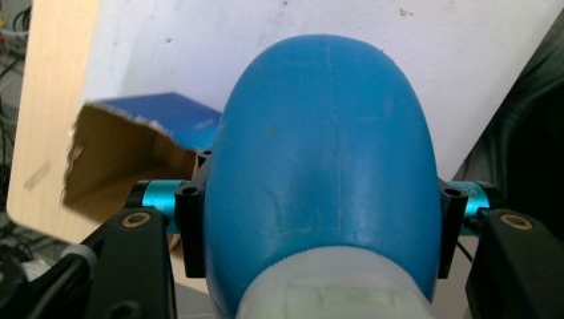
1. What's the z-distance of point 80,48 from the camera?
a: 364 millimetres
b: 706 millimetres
a
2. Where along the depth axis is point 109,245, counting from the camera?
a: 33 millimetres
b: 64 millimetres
b
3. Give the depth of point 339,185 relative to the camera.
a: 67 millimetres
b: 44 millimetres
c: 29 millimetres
a
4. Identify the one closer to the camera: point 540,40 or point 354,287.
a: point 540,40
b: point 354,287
b
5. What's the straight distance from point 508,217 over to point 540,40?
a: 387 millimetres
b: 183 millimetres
a
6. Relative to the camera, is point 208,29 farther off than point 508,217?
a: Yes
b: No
a
